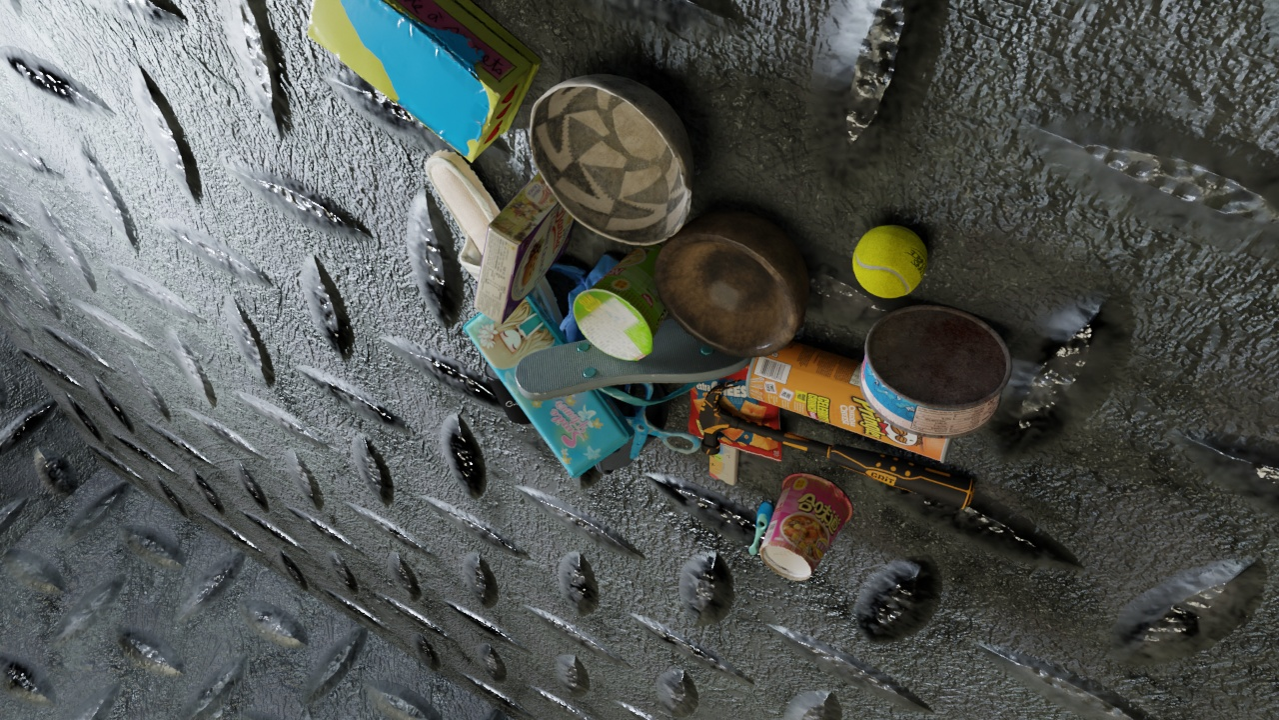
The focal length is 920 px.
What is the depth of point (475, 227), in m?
1.104
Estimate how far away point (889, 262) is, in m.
0.801
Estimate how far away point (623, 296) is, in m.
0.963
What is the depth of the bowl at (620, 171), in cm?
89.0
